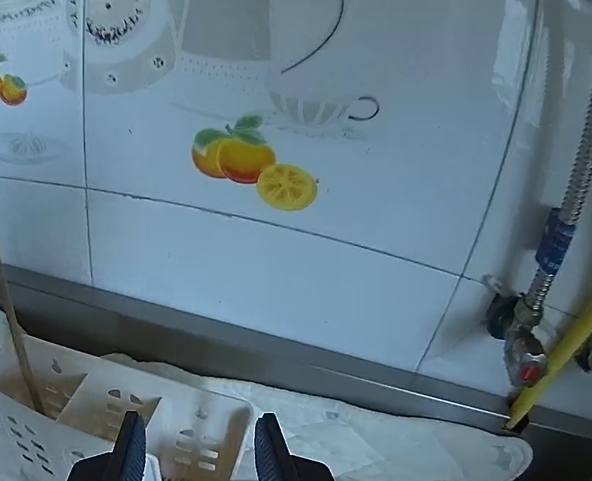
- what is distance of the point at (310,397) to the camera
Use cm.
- Roughly 37.4 centimeters
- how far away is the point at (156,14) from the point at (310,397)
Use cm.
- Roughly 34.6 centimeters
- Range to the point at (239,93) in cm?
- Roughly 30.3 centimeters
